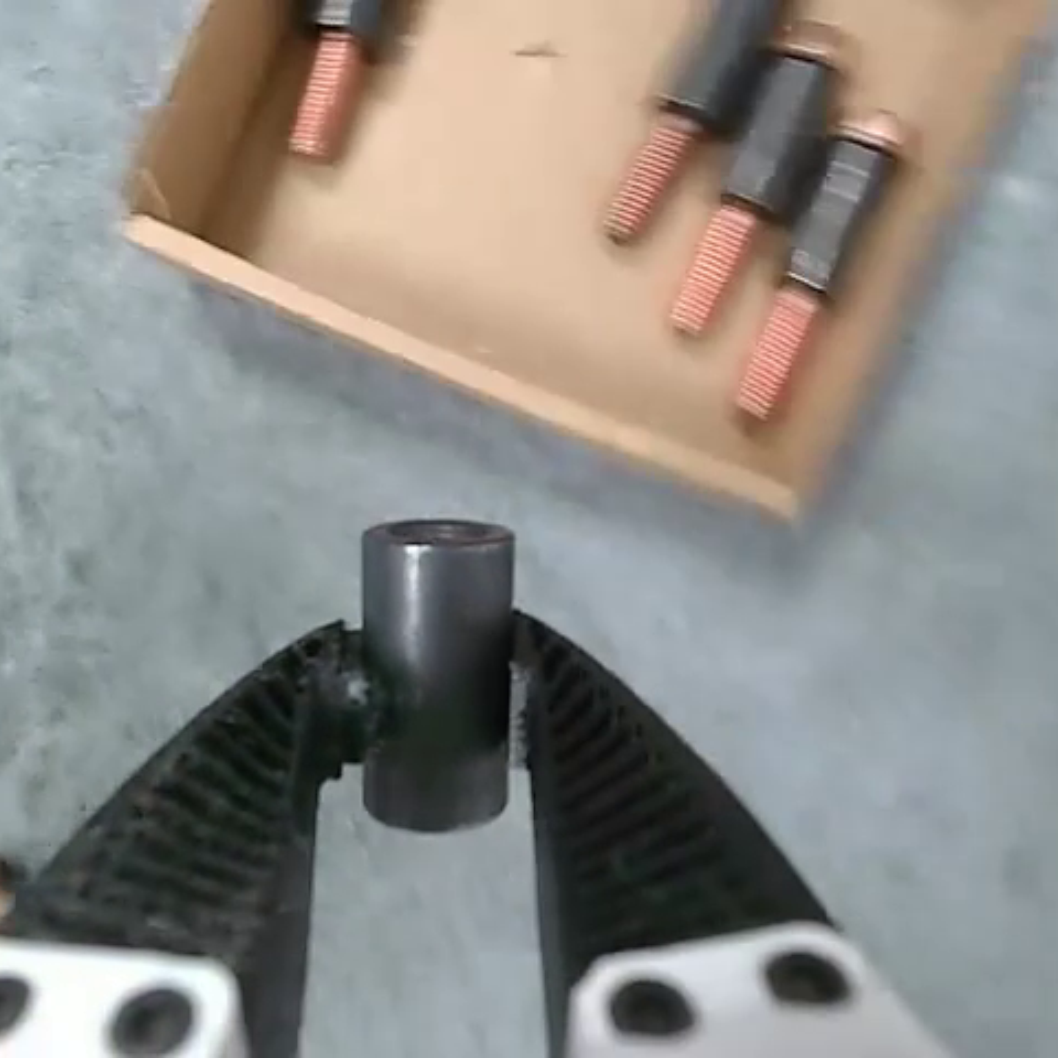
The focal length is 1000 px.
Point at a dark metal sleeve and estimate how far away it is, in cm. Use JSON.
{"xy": [437, 664], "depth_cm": 12.3}
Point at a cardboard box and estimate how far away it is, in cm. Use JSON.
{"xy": [468, 364], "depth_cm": 21.2}
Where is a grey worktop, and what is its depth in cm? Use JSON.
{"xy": [5, 508], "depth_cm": 24.5}
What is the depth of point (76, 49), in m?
0.238
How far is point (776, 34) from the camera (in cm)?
23.7
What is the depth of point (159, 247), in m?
0.209
